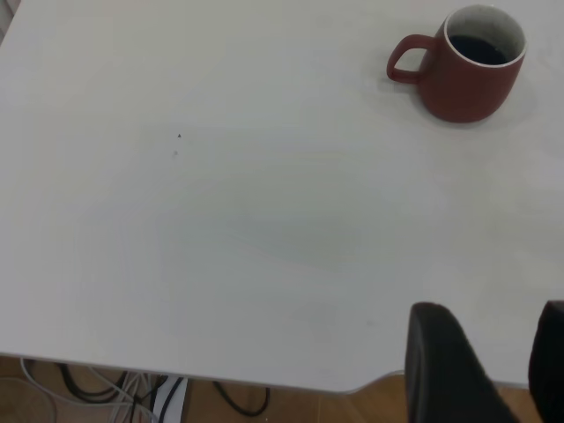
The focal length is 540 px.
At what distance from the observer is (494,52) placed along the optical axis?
0.533 metres

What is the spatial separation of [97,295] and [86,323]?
2.5 centimetres

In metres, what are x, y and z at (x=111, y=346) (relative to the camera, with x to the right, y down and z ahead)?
(-0.145, 0.106, 0.448)

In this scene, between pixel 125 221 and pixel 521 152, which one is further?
pixel 521 152

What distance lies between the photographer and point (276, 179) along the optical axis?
52.7cm

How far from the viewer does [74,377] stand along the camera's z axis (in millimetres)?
1272

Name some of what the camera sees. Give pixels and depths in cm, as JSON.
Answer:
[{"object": "red cup", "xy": [471, 75], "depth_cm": 49.7}]

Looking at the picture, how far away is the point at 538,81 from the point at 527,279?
23.7 centimetres

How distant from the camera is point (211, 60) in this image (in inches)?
23.32

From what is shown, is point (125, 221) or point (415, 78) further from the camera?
point (415, 78)

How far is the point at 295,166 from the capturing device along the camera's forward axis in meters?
0.534

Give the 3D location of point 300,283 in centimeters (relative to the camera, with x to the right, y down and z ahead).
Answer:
(1.1, 5.8, 47.8)

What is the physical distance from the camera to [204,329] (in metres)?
0.457

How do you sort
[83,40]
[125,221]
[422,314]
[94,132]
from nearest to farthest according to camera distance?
1. [422,314]
2. [125,221]
3. [94,132]
4. [83,40]

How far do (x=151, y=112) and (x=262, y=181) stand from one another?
0.462 ft

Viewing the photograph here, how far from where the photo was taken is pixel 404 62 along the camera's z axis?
1.966 feet

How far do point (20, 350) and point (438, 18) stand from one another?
1.804 ft

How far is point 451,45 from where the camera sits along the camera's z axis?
19.53 inches
